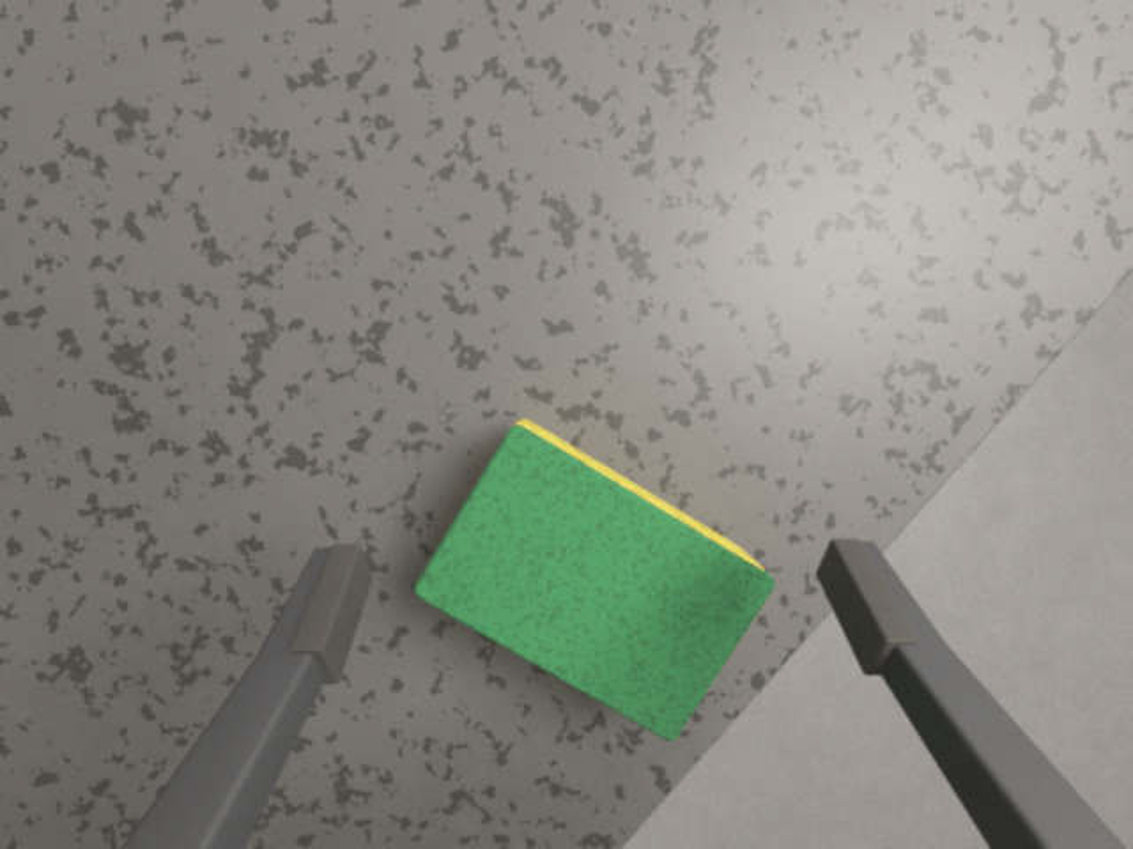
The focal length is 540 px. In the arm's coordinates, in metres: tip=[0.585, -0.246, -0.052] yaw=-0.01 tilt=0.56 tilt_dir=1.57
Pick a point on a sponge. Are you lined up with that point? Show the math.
Sponge: pixel (595, 581)
Going straight down, the gripper lands at: (590, 528)
Offset right in the picture ≈ 0.002 m
Offset up in the picture ≈ -0.016 m
Picture right, in the arm's axes = (cos(yaw), sin(yaw)) = (cos(-0.01), sin(-0.01)) = (1.000, -0.010)
Picture up, in the arm's axes = (-sin(yaw), cos(yaw)) = (0.010, 1.000)
Move = offset right * picture right + offset up * picture up = 0.002 * (1.000, -0.010) + (-0.016) * (0.010, 1.000) = (0.002, -0.016) m
Target = tip + move = (0.585, -0.246) + (0.002, -0.016) = (0.587, -0.262) m
Distance to move = sqrt(0.002^2 + (-0.016)^2) = 0.016 m
Lined up (within 0.02 m)? 0.016 < 0.02, so yes
